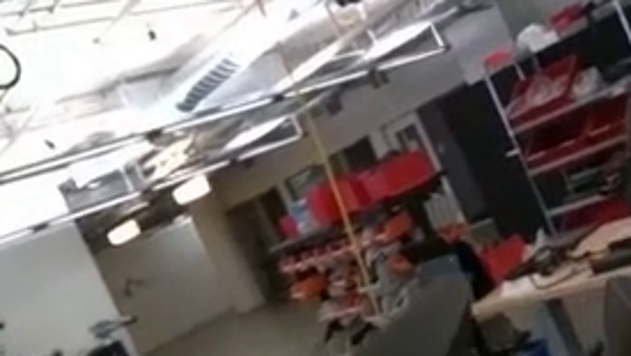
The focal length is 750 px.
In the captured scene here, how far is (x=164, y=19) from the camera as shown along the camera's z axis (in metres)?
5.034

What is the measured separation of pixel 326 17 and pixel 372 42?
1.295 ft

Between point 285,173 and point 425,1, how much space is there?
158.7 cm

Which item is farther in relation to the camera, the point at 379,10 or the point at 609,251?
the point at 379,10

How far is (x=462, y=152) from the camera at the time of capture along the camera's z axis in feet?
17.574

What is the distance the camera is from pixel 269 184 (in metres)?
5.454

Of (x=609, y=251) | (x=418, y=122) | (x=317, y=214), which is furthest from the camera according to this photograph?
(x=418, y=122)

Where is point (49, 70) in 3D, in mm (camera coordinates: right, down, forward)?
(-1596, -665, 5011)

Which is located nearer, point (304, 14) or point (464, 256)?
point (464, 256)

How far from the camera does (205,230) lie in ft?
17.549

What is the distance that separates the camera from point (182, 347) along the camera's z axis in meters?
5.355

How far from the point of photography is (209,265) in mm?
5318

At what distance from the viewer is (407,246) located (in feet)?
9.366

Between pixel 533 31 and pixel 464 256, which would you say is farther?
pixel 533 31

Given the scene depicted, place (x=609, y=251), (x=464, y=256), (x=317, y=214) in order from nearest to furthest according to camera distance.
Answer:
1. (x=609, y=251)
2. (x=464, y=256)
3. (x=317, y=214)

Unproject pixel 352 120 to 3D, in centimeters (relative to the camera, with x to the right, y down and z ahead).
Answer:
(27.8, -41.2, 539.9)

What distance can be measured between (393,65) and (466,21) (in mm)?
641

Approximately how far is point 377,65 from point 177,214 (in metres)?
1.734

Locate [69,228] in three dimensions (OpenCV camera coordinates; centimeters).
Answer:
(-152.9, 32.5, 517.3)

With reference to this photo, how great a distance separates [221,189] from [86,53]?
1.206 metres

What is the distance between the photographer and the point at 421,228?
291.9cm

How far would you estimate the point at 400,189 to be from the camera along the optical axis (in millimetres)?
2930

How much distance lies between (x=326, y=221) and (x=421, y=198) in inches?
16.79
